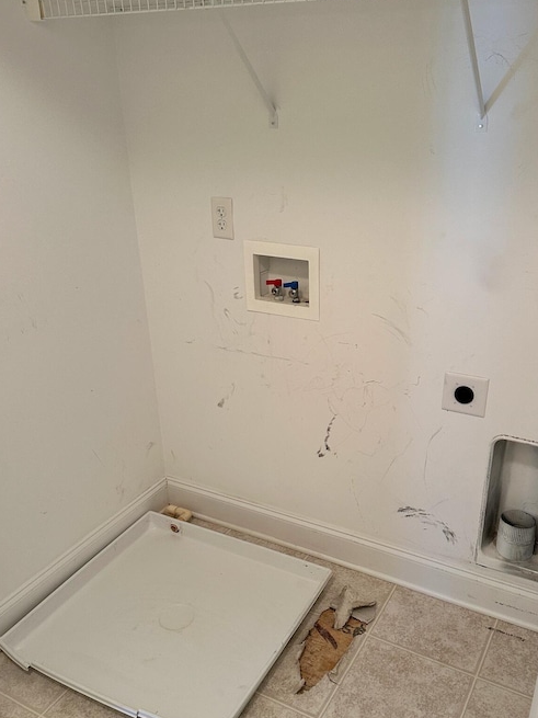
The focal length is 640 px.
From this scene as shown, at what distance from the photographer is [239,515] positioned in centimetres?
235

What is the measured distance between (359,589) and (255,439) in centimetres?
60

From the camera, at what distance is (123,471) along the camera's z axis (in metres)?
2.27

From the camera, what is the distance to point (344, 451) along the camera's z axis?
2.03 m

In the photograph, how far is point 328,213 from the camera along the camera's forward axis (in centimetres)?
178

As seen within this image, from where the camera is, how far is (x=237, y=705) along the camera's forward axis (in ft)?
5.28

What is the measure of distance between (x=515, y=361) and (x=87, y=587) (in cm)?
148

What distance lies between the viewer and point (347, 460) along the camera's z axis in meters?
2.03

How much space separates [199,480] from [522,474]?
1153 millimetres

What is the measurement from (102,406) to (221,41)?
3.73 ft

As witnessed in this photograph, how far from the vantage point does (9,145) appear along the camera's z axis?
1702mm

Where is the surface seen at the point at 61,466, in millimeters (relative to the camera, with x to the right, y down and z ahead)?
(-641, 334, 2003)

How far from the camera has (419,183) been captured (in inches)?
64.1

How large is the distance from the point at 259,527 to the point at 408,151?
138cm

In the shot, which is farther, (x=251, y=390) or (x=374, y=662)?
(x=251, y=390)

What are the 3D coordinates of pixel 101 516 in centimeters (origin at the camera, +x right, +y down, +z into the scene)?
(-57, 54, 220)

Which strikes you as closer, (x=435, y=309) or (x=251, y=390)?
(x=435, y=309)

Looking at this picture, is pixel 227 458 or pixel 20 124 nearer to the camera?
pixel 20 124

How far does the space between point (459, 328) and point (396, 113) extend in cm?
56

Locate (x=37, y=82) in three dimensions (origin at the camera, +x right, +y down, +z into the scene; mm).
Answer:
(-601, -717, 1752)

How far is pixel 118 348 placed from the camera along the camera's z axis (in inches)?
84.7
